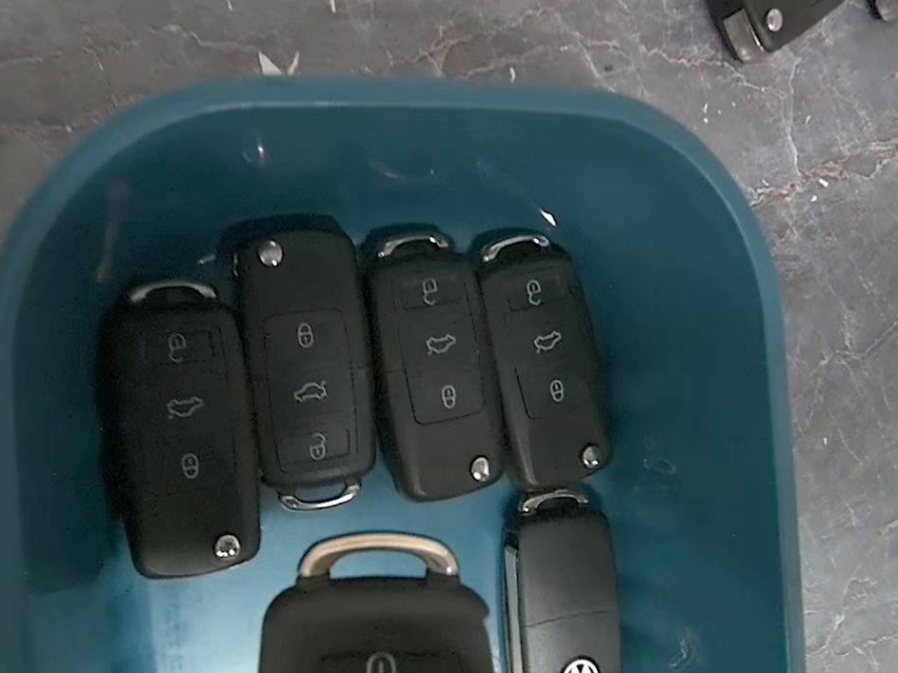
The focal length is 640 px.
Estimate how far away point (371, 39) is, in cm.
19.0
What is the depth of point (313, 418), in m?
0.167
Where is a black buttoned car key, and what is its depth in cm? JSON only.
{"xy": [553, 385], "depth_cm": 18.5}
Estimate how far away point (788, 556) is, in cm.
14.9
